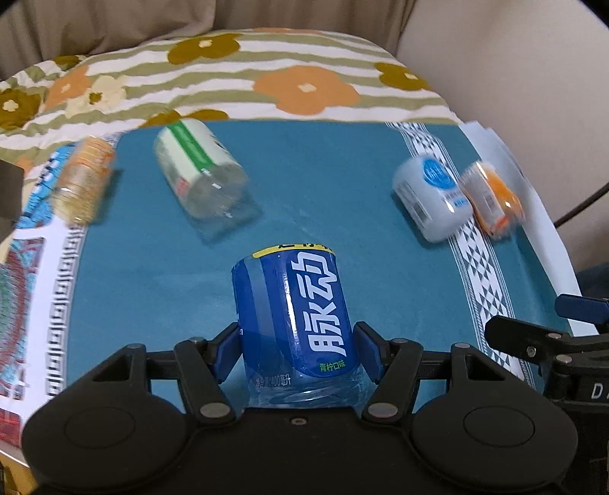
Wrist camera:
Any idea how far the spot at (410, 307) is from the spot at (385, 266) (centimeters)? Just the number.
4.6
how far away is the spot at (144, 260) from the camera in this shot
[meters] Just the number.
0.232
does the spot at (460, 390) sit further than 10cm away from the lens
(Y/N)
N
